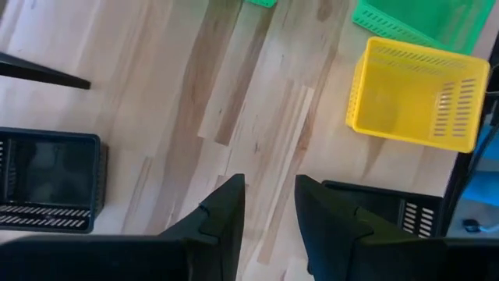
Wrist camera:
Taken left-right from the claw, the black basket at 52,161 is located 27.2cm to the left.
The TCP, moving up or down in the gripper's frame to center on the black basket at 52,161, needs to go 8.0cm down.
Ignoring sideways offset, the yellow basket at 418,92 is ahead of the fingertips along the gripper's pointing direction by 26.4cm.
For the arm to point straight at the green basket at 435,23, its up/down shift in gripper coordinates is 9.3cm up.
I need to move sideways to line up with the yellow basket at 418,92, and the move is 22.7cm to the right.
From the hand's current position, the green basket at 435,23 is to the right.
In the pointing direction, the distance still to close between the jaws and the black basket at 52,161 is 20.3cm.
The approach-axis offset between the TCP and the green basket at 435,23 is 29.9cm.
